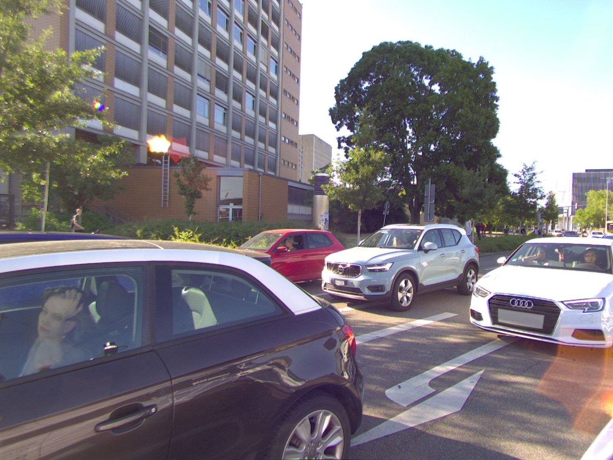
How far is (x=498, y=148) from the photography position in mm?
32169

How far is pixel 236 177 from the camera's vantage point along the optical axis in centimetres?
3007

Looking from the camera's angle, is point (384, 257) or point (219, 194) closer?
point (384, 257)

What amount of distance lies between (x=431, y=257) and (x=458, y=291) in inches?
80.9

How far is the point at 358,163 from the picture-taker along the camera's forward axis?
1552 cm

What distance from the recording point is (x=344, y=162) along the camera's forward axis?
15502 millimetres

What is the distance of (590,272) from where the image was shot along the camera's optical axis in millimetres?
4835

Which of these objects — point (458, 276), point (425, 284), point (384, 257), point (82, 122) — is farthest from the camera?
point (82, 122)

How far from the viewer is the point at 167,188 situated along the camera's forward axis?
28803 mm

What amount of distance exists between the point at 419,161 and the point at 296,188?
11233 mm

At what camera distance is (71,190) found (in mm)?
26376

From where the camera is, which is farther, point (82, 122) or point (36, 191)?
point (36, 191)

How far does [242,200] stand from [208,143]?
18.2 metres

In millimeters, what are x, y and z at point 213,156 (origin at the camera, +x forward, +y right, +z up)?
(43979, -10588, 8097)

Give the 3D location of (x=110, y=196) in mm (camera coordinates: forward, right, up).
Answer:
(25699, -12911, 2153)

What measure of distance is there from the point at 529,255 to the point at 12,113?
1015 cm

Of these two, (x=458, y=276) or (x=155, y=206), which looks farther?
(x=155, y=206)

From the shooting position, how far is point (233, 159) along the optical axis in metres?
47.8

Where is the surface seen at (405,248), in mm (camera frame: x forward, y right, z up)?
(7425, 1962, -359)

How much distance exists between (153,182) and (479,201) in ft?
76.0

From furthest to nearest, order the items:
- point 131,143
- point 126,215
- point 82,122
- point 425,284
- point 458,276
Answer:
point 126,215 > point 131,143 > point 82,122 > point 458,276 > point 425,284

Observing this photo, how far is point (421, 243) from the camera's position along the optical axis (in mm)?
8379

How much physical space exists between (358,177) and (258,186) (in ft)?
49.4
